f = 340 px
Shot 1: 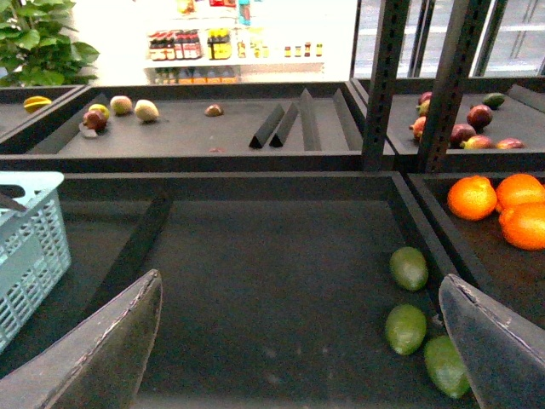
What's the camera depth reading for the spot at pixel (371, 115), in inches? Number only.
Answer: 30
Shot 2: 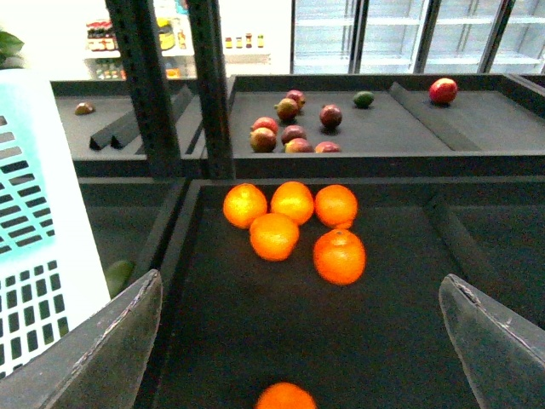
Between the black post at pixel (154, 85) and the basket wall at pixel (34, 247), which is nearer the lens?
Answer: basket wall
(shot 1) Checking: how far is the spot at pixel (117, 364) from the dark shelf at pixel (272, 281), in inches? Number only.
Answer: 23
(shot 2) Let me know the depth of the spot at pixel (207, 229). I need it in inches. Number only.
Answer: 29
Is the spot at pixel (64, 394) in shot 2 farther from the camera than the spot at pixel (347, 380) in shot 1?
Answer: No
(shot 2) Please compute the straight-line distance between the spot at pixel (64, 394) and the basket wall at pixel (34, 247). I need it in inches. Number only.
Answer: 15
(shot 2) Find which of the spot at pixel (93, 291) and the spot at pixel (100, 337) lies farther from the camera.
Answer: spot at pixel (93, 291)
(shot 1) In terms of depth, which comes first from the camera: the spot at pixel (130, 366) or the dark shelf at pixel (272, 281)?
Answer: spot at pixel (130, 366)
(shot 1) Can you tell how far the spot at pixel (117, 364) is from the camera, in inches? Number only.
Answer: 3
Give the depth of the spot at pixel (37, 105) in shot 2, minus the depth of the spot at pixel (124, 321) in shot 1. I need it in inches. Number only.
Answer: 8
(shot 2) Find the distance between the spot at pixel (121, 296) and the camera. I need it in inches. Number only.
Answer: 3
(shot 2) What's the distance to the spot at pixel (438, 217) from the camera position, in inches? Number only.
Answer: 29
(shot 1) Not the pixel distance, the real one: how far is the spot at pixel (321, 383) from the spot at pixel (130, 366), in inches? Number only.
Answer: 18
